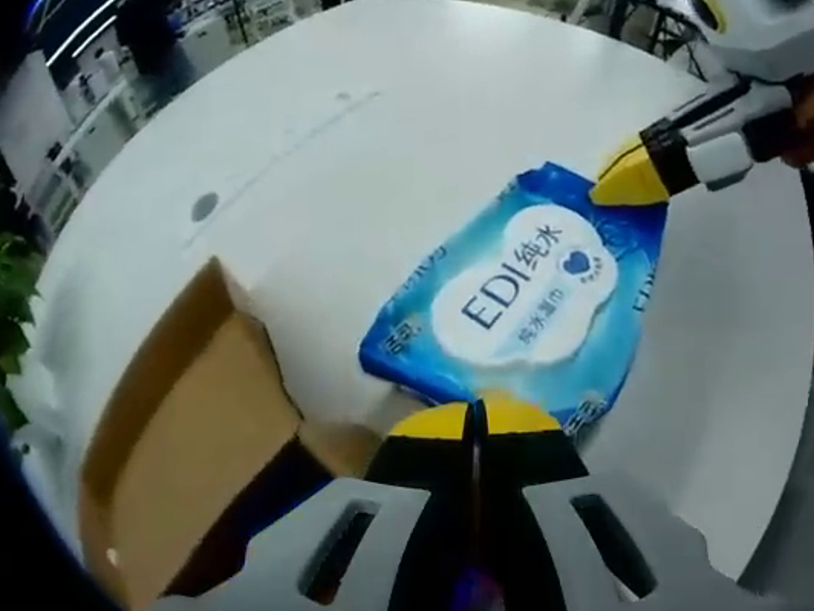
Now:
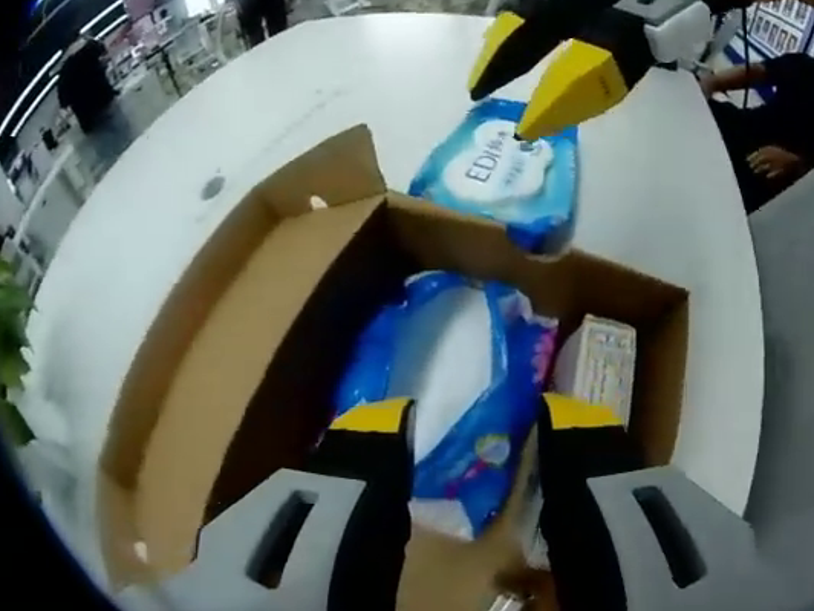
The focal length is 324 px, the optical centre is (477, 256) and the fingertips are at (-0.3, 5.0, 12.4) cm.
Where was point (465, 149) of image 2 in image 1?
[482, 255]
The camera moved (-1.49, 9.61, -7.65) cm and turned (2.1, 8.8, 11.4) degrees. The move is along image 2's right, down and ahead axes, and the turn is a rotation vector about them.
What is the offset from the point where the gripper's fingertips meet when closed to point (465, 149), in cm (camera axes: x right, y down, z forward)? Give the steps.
In image 1: (482, 255)
Lens distortion: small
Corrected for the turn = (482, 255) rotated by (-2.1, -8.8, -11.4) degrees = (433, 271)
Shift in y = 271 - 149 = 122 px
Pixels from centre = 271 - 256 = 15 px
Depth = (focal length * move down - pixels from centre * move ahead) / shift = (324 * 9.61 - 15 * (-7.65)) / 122 = (3113.64 - (-114.75)) / 122 = 3228.39 / 122 = 26.5 cm
Right of the camera: about -1.0 cm
Down from the camera: about -9.0 cm
Offset = (right, down, depth) - fingertips = (-1.0, -9.0, 26.5) - (-0.3, 5.0, 12.4) = (-0.7, -14.0, 14.1) cm
If I closed now, would that point be between the fingertips? no
